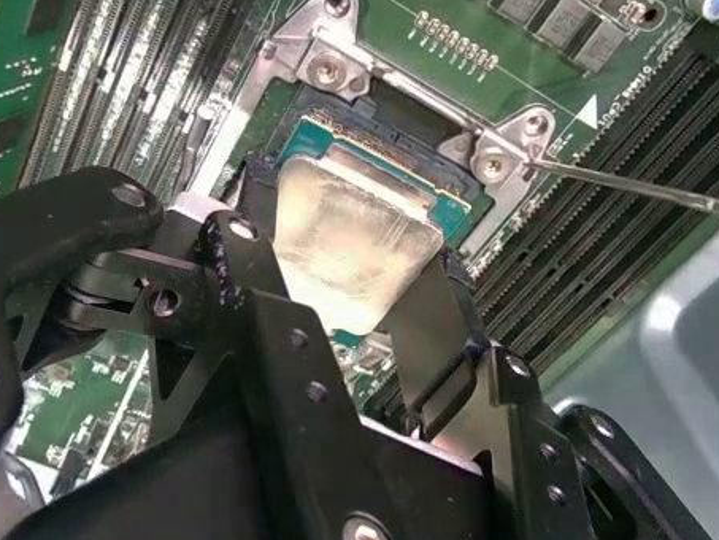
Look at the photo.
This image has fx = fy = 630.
Find the depth of the surface at (240, 46). A rough figure will do.
Answer:
0.14 m
Is the surface at (635, 26) at a shallower depth than the surface at (48, 453)?
Answer:
Yes
What's the range from the camera to the surface at (8, 73)? A rough figure will do.
Answer:
0.12 m
Depth to the surface at (129, 24), please. A rough figure will do.
Answer:
0.14 m
Checking: how far is the surface at (2, 246) from my camera right now? A rough figure will do.
Answer:
0.08 m
